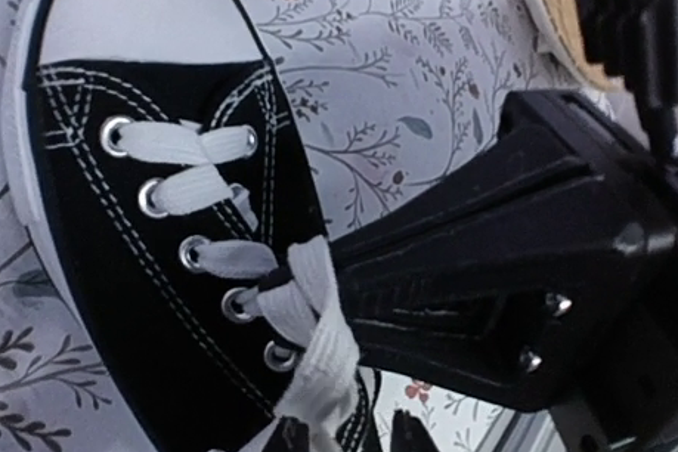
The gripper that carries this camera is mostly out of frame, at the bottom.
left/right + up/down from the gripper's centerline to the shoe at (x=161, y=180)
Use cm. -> left by 4.3, then up by 4.0
